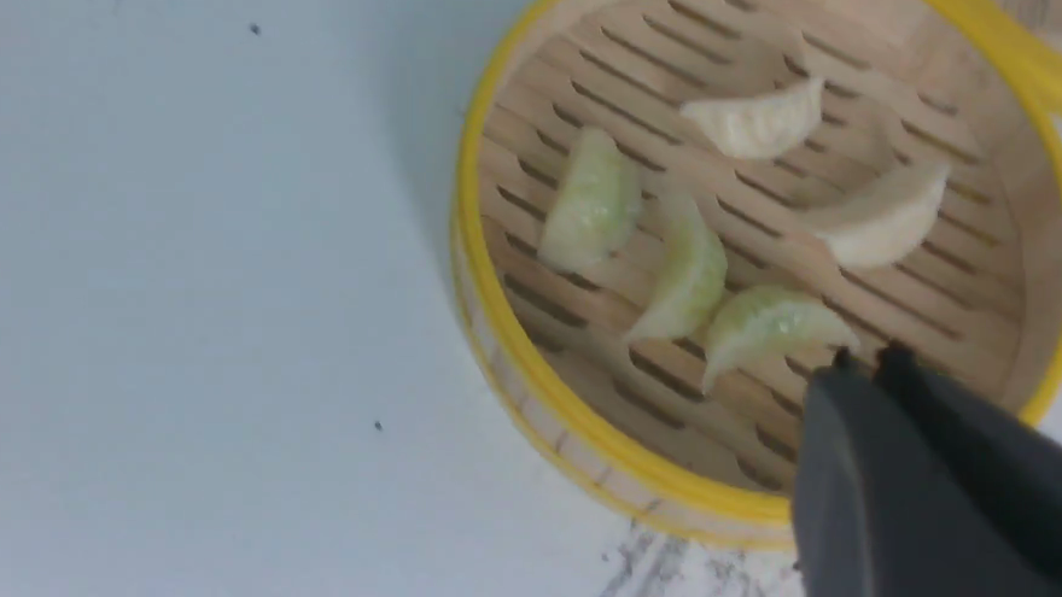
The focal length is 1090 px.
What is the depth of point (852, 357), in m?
0.392
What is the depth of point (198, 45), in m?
0.478
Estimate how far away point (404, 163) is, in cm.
45.8
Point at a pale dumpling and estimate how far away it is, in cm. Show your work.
Location: (762, 124)
Edges: (705, 135), (821, 111)
Apparent size = √((821 - 705)² + (135 - 111)²) = 118 px
True size ≈ 4.4 cm
Depth = focal length × true size / apparent size = 1090 × 4.4 / 118 = 40.6 cm
